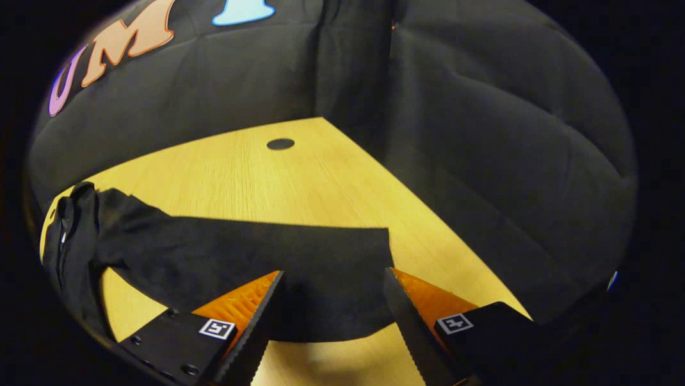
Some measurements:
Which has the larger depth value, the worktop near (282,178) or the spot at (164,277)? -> worktop near (282,178)
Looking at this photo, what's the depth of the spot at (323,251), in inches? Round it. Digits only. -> 8
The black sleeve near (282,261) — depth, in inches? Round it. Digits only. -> 7
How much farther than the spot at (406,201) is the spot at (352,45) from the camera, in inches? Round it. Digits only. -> 11
